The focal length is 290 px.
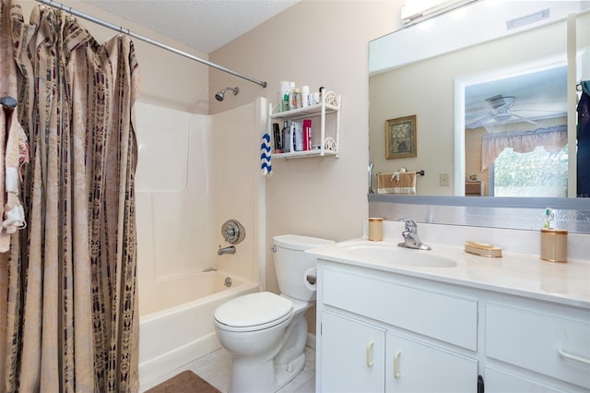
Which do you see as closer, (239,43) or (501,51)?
(501,51)

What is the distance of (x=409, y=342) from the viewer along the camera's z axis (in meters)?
1.02

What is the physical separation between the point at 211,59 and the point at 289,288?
7.49ft

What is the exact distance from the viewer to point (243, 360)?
4.70 ft

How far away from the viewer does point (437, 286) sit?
0.96 m

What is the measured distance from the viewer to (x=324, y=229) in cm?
187

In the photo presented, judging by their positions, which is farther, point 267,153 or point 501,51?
point 267,153

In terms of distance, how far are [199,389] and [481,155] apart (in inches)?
73.4

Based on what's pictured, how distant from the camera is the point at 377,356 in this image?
1.11 metres

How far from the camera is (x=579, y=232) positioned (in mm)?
1103

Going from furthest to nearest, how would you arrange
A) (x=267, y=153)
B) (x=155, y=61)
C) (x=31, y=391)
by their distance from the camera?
1. (x=155, y=61)
2. (x=267, y=153)
3. (x=31, y=391)

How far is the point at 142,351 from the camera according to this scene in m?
1.62

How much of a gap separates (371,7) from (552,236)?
1.45m

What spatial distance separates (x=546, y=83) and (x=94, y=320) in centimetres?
227

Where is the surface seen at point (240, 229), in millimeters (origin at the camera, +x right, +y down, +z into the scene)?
(-445, 265, 2312)

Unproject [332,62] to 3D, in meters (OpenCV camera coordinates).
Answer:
(0.24, -0.85, 1.81)

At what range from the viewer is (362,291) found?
114cm

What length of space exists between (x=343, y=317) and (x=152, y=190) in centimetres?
180

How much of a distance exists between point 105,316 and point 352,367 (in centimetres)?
122

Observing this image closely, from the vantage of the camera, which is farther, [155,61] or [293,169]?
[155,61]

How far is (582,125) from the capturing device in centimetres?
110

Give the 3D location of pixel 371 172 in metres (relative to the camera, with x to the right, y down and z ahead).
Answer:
(0.44, -0.14, 1.65)

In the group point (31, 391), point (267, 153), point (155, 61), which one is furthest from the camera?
point (155, 61)
